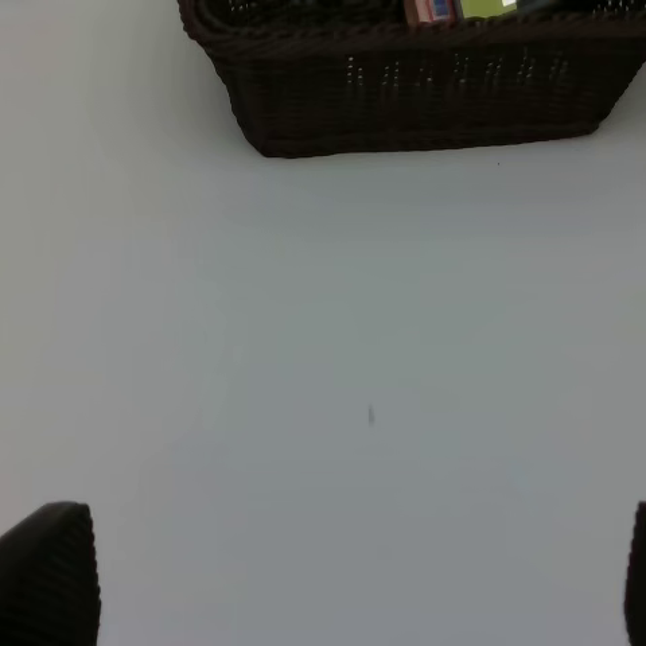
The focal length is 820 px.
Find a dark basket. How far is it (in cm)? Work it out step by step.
Pixel: (326, 77)
Edges: (222, 78), (631, 78)
Apparent size = 631 - 222 = 409 px
Physical size: about 24.1 cm
Depth = focal length * physical size / apparent size = 820 * 24.1 / 409 = 48.3 cm
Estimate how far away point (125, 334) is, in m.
0.446
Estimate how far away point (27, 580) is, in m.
0.089
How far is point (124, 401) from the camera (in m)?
0.422
